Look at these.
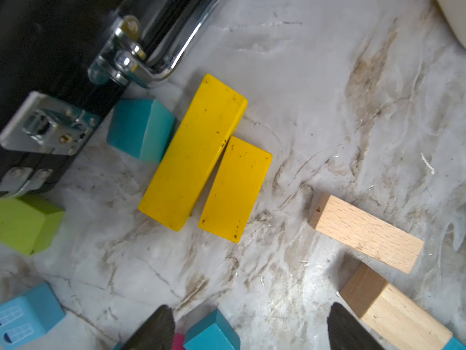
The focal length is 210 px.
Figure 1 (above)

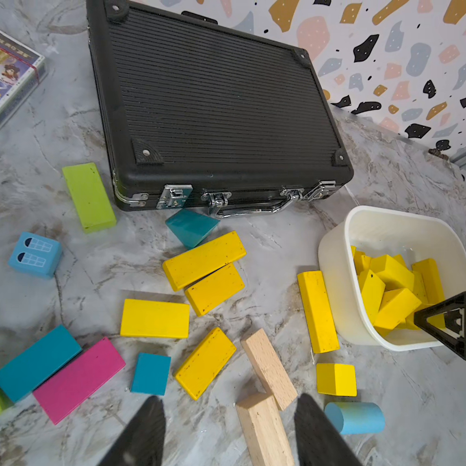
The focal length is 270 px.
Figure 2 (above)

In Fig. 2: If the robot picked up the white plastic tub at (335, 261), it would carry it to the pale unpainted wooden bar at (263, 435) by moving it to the left in the frame.
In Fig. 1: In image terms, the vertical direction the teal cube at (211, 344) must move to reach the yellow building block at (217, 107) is up.
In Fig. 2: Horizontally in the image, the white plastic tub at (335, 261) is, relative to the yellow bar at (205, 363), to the right.
